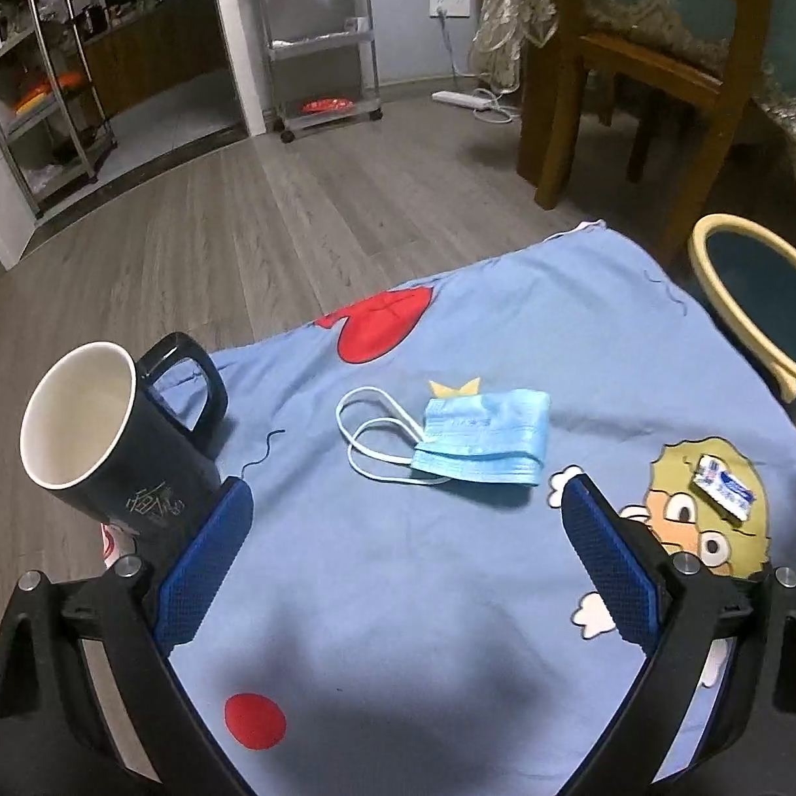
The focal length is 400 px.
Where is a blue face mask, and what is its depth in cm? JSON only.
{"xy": [479, 437], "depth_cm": 22.4}
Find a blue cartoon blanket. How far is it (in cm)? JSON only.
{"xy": [388, 638], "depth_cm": 18.1}
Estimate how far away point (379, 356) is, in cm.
28.4
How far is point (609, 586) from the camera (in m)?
0.076
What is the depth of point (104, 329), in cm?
66.6
